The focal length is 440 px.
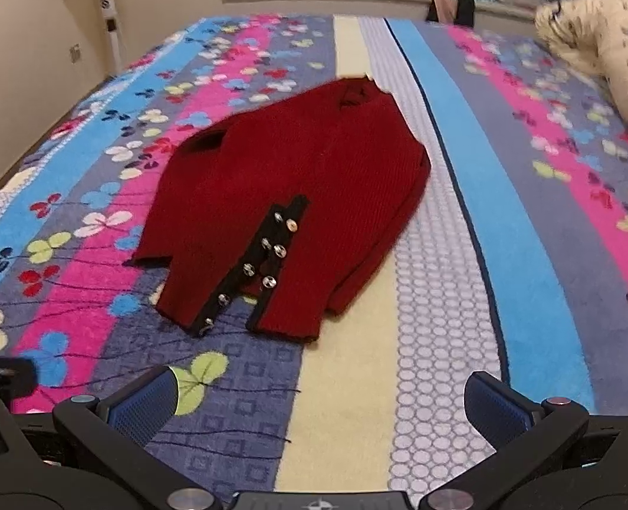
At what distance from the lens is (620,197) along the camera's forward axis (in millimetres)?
680

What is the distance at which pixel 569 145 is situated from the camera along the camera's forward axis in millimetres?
821

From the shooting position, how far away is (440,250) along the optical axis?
1.769 ft

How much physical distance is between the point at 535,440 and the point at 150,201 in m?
0.63

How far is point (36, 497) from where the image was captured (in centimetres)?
4.9

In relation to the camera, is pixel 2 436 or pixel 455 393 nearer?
pixel 2 436

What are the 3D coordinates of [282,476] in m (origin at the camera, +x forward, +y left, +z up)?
(0.338, 0.027, -0.186)

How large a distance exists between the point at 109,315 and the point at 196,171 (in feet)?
0.85

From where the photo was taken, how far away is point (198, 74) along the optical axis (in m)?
1.05

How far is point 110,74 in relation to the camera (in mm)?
2164

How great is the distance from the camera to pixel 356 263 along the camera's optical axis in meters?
0.50

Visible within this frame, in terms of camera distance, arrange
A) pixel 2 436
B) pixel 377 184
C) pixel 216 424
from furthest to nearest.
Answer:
pixel 377 184 > pixel 216 424 > pixel 2 436

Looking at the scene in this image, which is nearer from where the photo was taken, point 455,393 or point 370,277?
point 455,393

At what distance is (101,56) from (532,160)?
2.27m

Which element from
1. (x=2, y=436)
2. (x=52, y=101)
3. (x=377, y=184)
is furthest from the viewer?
(x=52, y=101)

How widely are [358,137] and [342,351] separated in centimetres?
37.8

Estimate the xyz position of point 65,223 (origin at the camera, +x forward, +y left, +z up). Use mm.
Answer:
(585, 371, 49)

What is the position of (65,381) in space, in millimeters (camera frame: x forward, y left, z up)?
(394, 259, -129)

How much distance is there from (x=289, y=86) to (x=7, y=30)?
1410 millimetres

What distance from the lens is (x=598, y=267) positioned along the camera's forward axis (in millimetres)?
526

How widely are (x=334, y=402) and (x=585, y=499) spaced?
13.89 inches

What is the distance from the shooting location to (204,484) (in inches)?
13.05

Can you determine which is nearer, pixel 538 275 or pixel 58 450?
pixel 58 450
